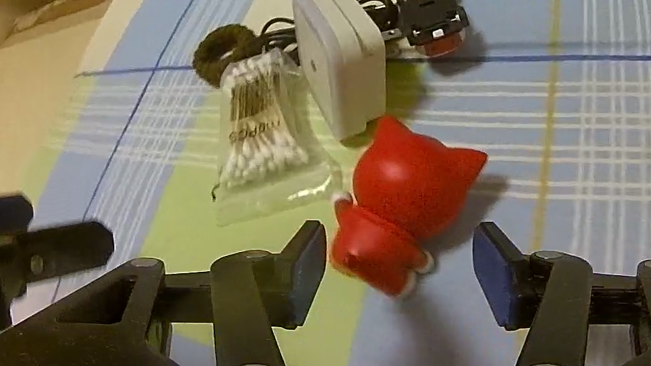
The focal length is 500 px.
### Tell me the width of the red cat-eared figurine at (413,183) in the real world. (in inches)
It measures about 1.6 in.

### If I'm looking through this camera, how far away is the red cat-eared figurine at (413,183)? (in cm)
I'd estimate 19.1 cm.

